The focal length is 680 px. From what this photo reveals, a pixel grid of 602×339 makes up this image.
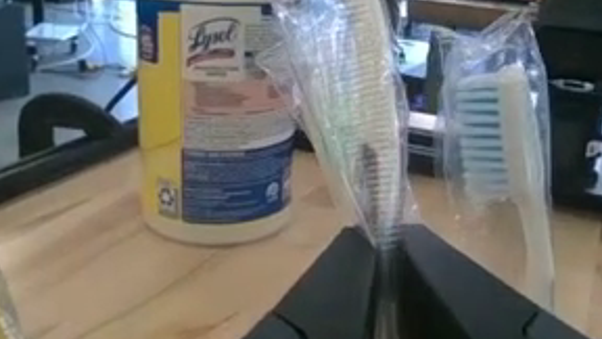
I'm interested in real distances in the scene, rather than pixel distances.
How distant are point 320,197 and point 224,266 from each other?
0.425 ft

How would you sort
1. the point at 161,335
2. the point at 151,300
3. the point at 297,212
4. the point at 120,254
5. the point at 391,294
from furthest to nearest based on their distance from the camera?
the point at 297,212 > the point at 120,254 > the point at 151,300 > the point at 161,335 > the point at 391,294

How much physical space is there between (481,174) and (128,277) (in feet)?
1.053

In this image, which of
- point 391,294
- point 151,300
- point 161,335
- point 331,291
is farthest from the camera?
point 151,300

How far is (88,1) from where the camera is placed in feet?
16.790

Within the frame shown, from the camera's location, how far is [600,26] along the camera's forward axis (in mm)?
488

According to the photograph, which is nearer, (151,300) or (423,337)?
(423,337)

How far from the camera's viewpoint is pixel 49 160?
21.65 inches

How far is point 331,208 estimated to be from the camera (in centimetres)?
52.4

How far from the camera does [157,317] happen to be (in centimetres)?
38.0

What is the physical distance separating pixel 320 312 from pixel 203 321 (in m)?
0.317

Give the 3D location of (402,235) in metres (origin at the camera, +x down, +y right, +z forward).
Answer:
(0.010, 0.015, 0.101)

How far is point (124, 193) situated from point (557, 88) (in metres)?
0.351

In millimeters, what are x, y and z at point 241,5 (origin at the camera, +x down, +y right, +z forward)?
(-98, -35, 401)

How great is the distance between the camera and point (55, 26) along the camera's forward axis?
453.8 cm

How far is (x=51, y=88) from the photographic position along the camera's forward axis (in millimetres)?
3688

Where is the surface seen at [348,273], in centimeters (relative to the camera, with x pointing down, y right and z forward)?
(1.3, 0.6, 8.7)

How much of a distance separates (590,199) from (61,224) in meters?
0.400

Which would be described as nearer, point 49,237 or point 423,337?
point 423,337

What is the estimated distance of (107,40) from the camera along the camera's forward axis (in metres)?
4.501

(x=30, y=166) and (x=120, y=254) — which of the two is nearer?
(x=120, y=254)

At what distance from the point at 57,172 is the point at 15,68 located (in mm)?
3294

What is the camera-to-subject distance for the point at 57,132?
0.621 meters
